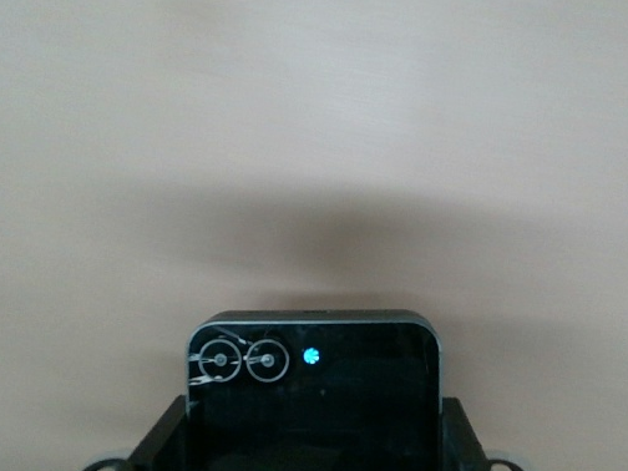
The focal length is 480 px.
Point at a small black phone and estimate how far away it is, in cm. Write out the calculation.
Pixel: (314, 406)
Edge pixels: (188, 418), (440, 418)
Apparent span = 440 - 188 = 252 px
Physical span ≈ 7.0 cm
Depth = focal length × physical span / apparent span = 480 × 7.0 / 252 = 13.3 cm
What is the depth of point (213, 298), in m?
0.21
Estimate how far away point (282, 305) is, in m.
0.21
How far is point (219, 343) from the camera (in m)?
0.13
